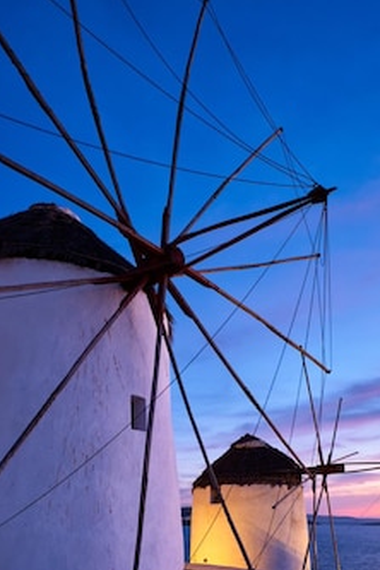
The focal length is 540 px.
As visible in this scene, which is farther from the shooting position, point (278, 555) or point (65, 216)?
point (278, 555)

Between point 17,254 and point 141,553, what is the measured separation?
171 inches

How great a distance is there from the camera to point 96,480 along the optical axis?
6.63 m

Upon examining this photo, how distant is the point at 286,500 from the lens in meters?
18.8

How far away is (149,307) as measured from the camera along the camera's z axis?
8368 mm

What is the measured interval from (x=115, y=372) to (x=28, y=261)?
75.0 inches

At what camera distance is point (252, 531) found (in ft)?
59.6

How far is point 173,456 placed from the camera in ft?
26.4

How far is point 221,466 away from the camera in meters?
20.1

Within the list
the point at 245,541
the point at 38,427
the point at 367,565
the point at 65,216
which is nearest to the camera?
the point at 38,427

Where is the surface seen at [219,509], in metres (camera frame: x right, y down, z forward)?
(1.12, 8.38, 19.05)

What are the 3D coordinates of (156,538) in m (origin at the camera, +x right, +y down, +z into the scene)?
(-0.47, 3.54, 7.08)

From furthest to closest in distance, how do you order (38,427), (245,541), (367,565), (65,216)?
(367,565)
(245,541)
(65,216)
(38,427)

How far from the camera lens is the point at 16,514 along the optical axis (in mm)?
6022

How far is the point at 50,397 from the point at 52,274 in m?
1.87

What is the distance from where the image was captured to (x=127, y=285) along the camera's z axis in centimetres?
788

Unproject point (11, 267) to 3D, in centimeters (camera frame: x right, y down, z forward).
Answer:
(-240, -19, 731)

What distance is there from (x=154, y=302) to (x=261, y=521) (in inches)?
527

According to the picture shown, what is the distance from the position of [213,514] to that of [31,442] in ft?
48.3

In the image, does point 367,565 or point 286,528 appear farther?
point 367,565

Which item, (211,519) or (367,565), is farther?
(367,565)

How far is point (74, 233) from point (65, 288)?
1.16 metres

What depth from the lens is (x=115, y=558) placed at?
6.44 meters
